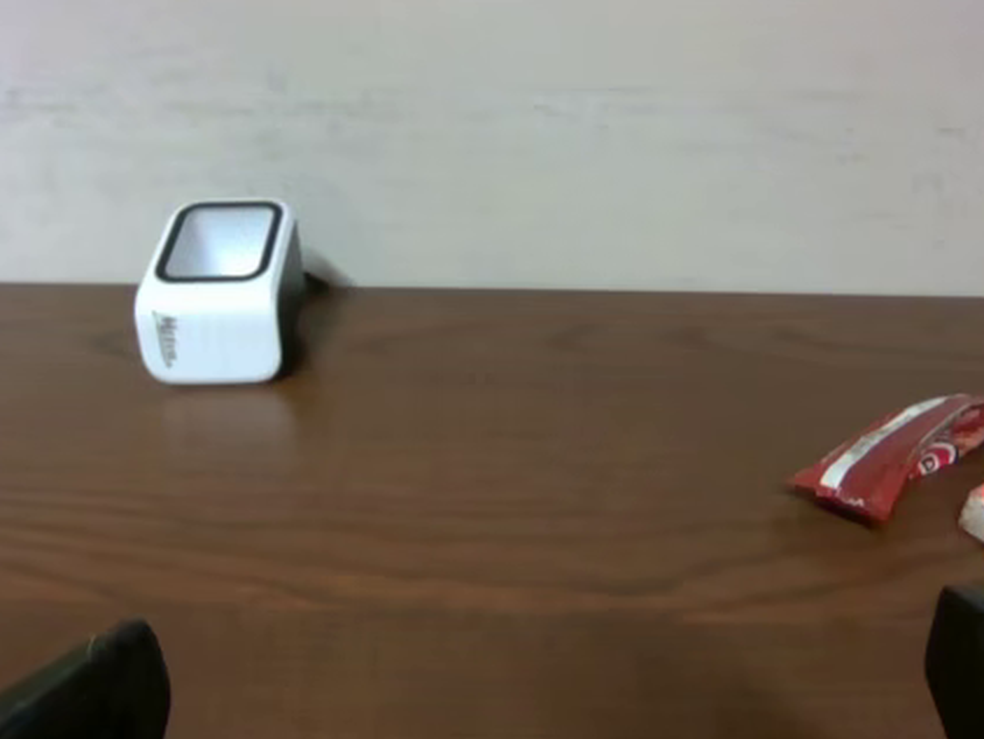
The white barcode scanner near (220, 294) is how far from the camera? A rough figure will do.
46 cm.

The white barcode scanner near (220, 294) sideways from the fingers: how far? A rough figure will do.
19 cm to the left.

Please find the distance between the red wrapper near (915, 441) and the gripper's fingertips. A rough figure will do.
35 cm.

